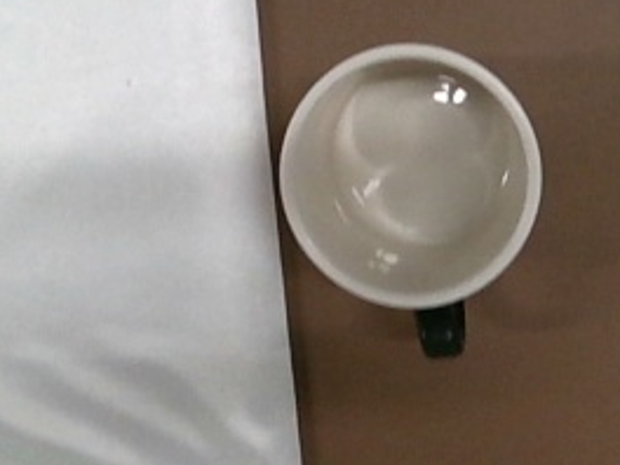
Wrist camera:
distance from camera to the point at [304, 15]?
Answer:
40.8 cm from the camera.
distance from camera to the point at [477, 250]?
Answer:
37.5 cm from the camera.
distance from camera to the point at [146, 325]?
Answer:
45.1 cm from the camera.
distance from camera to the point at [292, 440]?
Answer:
44.7 cm from the camera.
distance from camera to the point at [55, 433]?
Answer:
47.3 cm from the camera.
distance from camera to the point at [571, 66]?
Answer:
38.7 cm from the camera.
